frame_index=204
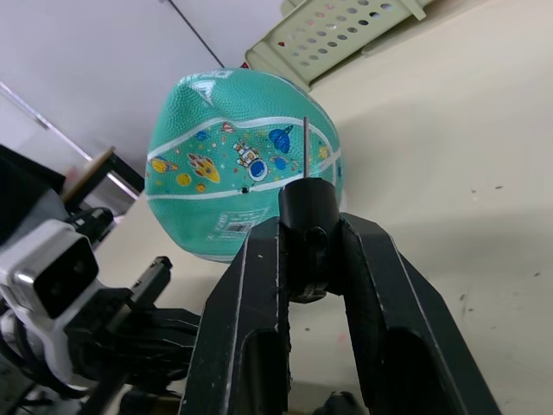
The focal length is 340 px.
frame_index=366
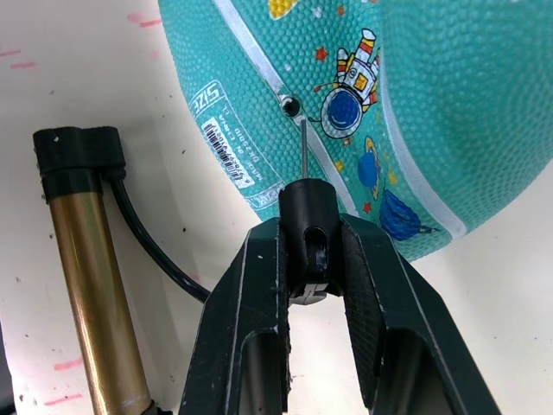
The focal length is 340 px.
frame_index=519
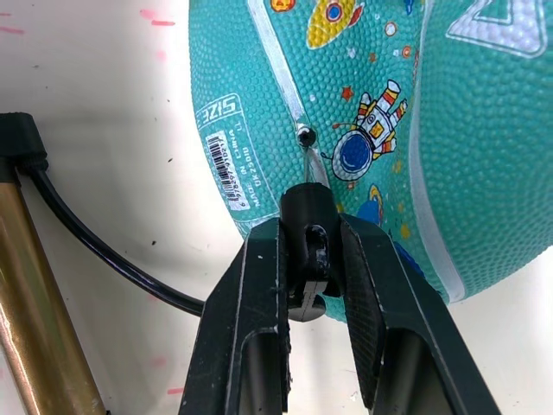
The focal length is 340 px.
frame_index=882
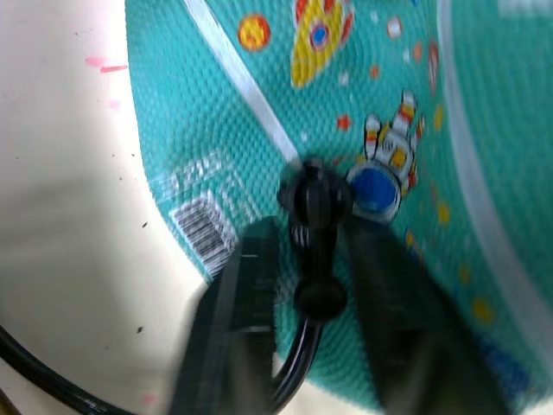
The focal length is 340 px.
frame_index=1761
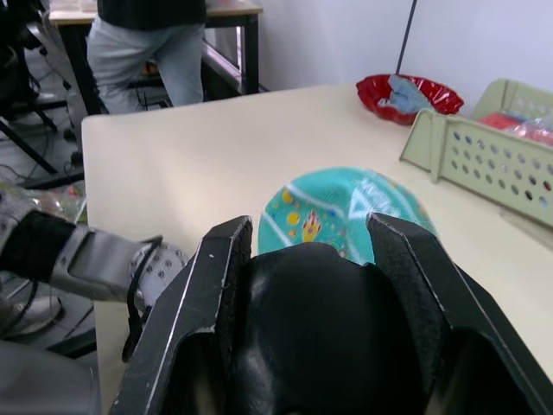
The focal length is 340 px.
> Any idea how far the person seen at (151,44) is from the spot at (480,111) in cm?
Around 98.5 centimetres
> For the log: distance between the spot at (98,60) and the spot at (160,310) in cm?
Around 135.2 centimetres
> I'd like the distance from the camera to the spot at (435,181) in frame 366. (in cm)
Around 9.2 centimetres
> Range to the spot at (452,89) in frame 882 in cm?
Around 7.4 centimetres
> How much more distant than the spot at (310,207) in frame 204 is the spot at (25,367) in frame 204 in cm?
Around 12.7 centimetres
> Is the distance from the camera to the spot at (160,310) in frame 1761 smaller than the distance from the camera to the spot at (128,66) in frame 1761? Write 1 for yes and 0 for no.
1
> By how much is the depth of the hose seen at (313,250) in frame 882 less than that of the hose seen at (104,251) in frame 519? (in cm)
8.0 centimetres
